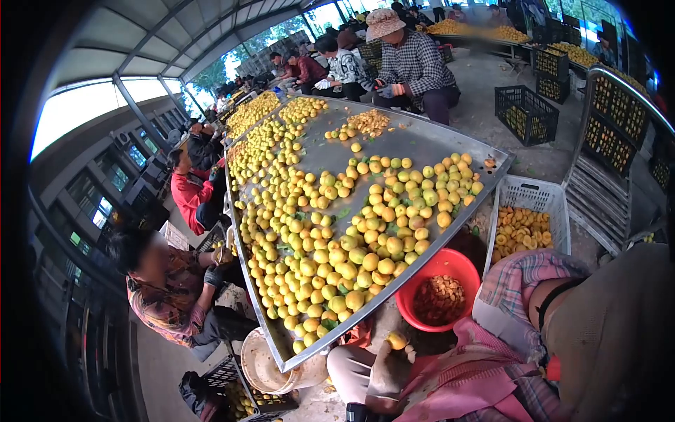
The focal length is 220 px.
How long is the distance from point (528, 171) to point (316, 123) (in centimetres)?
150.7

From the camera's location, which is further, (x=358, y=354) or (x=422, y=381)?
(x=358, y=354)

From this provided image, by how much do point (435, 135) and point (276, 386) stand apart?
1.315 meters

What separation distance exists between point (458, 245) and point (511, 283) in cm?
86.9

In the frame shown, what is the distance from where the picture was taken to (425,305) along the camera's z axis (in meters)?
0.819

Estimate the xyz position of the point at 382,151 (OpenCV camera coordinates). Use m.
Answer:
(0.125, -0.280, 0.951)

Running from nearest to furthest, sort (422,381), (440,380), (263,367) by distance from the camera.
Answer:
(440,380) → (422,381) → (263,367)

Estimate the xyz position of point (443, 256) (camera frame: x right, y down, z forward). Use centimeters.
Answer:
(33.7, 16.6, 76.1)

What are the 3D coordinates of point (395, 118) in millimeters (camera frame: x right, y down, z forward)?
(223, -519, 1091)

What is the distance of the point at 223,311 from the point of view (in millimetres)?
722

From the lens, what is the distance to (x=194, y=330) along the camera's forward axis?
58.9 centimetres

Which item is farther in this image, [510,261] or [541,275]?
[510,261]

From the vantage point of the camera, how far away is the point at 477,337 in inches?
16.79

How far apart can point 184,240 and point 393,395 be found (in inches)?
72.29

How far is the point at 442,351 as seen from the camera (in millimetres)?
758

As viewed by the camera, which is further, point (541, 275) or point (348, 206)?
point (348, 206)

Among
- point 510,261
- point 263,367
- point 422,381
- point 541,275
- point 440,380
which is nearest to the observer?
point 541,275

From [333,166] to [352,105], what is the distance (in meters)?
0.614

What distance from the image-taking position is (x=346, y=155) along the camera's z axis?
42.28 inches

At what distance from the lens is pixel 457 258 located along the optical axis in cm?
71.1

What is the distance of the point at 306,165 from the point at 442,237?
0.832 metres

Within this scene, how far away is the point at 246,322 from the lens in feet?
2.561

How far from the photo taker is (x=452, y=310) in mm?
745
